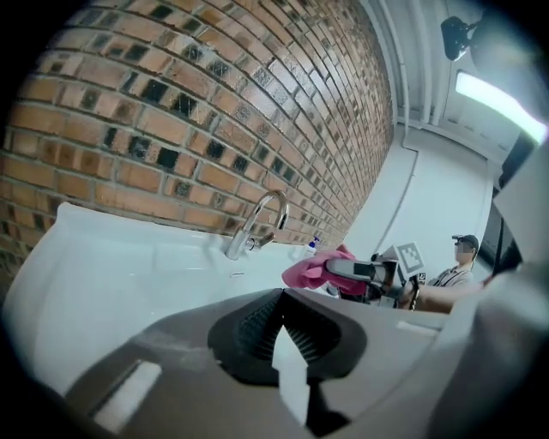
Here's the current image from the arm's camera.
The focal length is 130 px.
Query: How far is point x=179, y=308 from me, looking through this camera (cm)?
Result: 20.1 cm
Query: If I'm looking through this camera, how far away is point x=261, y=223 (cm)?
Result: 51.0 cm
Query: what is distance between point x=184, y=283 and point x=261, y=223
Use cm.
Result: 33.3 cm
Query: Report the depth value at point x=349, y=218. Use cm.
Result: 115.9 cm
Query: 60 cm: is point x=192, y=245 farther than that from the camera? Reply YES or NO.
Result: NO
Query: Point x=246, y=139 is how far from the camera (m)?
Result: 0.314 m
